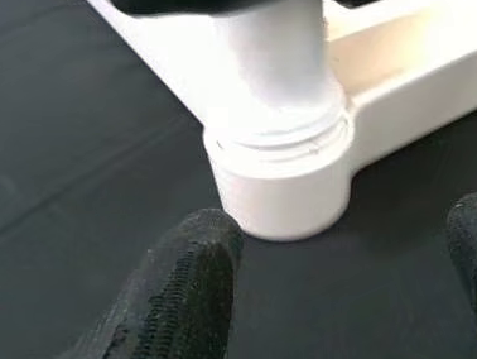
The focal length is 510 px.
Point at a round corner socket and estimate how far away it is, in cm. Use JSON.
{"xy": [285, 194], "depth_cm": 18.3}
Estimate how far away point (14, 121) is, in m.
0.265
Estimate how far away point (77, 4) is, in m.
0.388
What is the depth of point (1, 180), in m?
0.228
